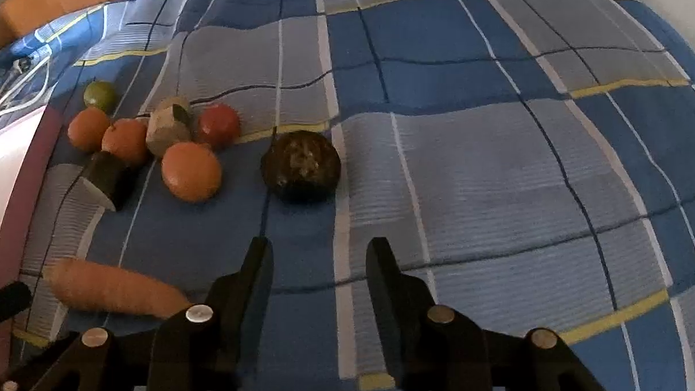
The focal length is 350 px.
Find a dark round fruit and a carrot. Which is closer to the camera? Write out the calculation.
Dark round fruit: pixel (301, 163), depth ≈ 18.1 cm
Carrot: pixel (114, 286), depth ≈ 14.8 cm
Comparison: 14.8 < 18.1
Closer to the camera: carrot
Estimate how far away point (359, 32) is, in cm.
28.4
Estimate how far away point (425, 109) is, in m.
0.218
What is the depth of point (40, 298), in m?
0.167
